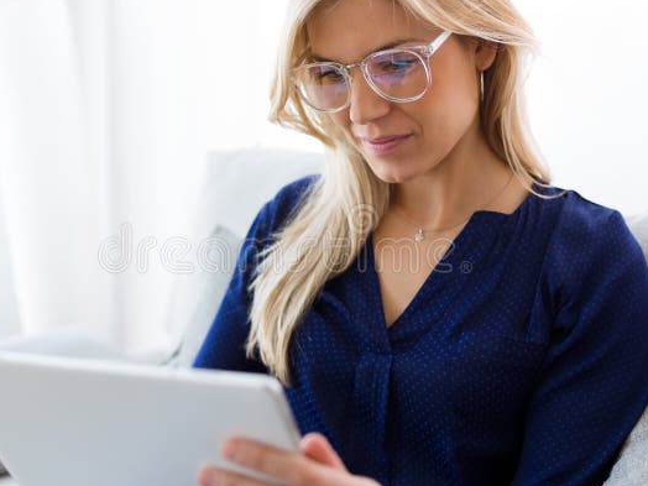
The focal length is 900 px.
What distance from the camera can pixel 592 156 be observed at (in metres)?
1.64

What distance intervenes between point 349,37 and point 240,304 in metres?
0.45

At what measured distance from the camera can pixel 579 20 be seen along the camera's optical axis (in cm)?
161

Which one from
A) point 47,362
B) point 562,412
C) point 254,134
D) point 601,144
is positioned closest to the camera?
point 47,362

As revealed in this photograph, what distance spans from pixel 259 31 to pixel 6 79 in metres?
0.75

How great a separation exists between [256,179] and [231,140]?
0.81 m

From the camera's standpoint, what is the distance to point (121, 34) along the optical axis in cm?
269

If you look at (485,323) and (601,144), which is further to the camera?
(601,144)

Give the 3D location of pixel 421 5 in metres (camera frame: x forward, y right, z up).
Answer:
(1.01, 0.11, 0.27)

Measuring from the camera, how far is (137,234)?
9.14 ft

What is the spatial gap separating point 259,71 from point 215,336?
4.05ft

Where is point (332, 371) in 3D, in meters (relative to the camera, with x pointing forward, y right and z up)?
(1.16, 0.01, -0.17)

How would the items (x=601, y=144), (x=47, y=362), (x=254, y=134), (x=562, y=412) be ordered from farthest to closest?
(x=254, y=134) > (x=601, y=144) > (x=562, y=412) > (x=47, y=362)

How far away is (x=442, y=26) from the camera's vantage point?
1.03 meters

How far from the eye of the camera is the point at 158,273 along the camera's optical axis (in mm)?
2780

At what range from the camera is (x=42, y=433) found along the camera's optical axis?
2.73 ft

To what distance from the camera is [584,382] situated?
1.05 meters

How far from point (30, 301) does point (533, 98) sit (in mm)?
1609

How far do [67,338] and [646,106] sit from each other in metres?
1.16

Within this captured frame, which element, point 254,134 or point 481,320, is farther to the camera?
point 254,134

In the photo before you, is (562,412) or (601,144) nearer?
(562,412)

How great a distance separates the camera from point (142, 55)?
2646 mm

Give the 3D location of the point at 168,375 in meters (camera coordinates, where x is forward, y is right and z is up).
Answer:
(0.69, -0.12, -0.10)
